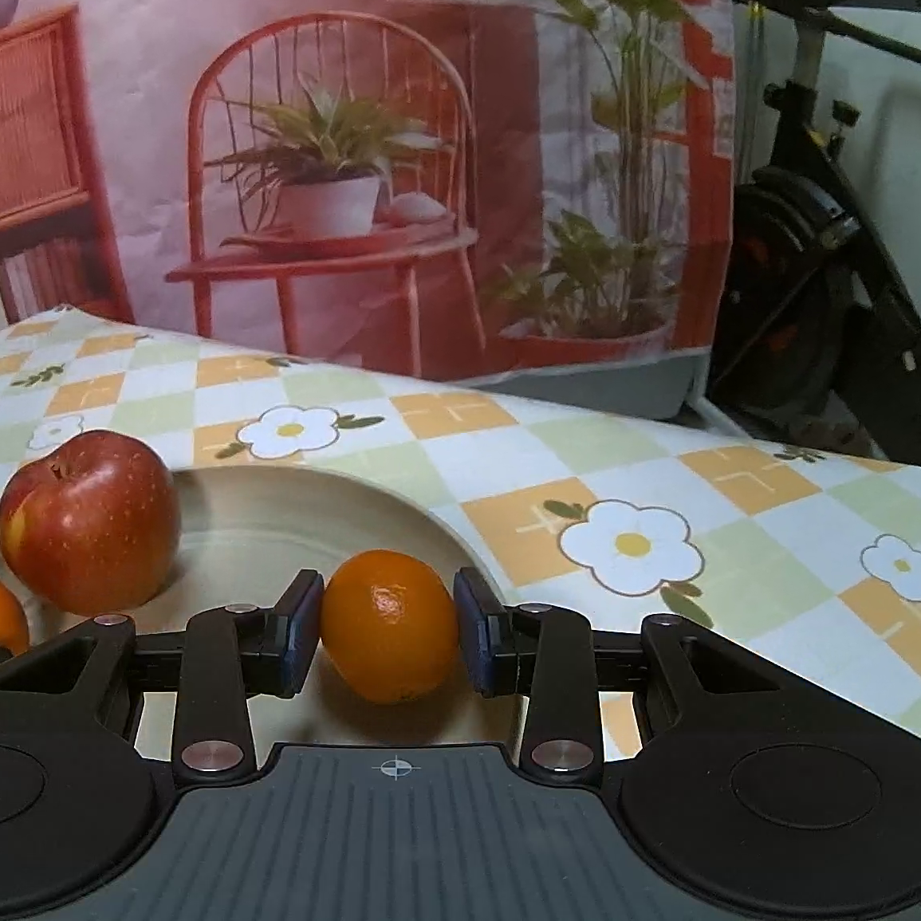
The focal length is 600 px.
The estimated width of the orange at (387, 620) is 3.1 centimetres.
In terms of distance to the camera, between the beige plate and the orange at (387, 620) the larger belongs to the beige plate.
